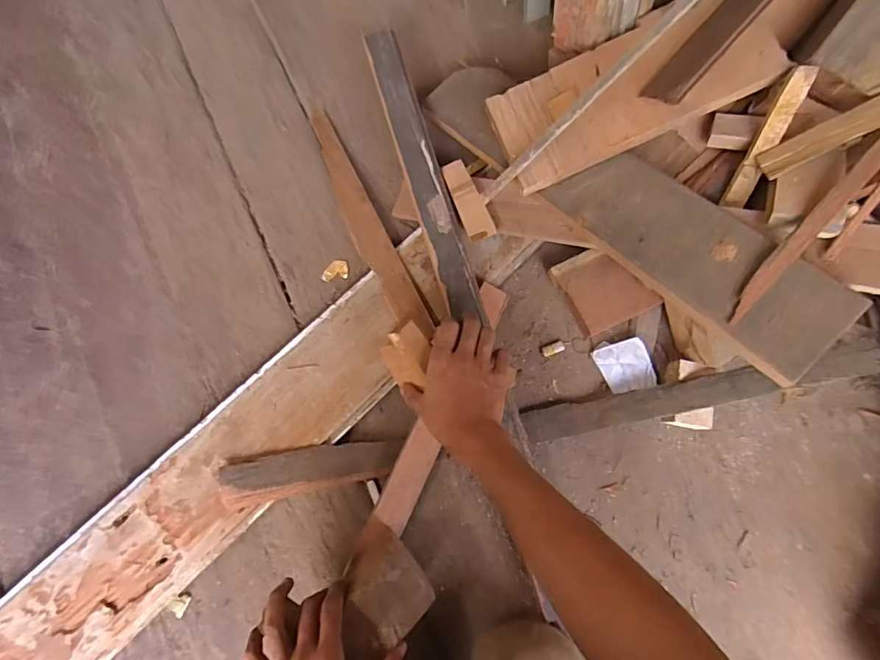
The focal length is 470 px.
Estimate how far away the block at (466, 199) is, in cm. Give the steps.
Opposite edges: (450, 162), (484, 238)
Actual size ≈ 10.3 cm
Size in the image = sqrt((484 - 450)^2 + (238 - 162)^2) = 83 px
Depth = focal length * actual size / size in the image = 470 * 10.3 / 83 = 58.3 cm
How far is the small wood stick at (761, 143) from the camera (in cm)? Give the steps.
Opposite edges: (807, 65), (727, 206)
Actual size ≈ 17.4 cm
Size in the image = sqrt((807 - 727)^2 + (206 - 65)^2) = 162 px
Depth = focal length * actual size / size in the image = 470 * 17.4 / 162 = 50.5 cm
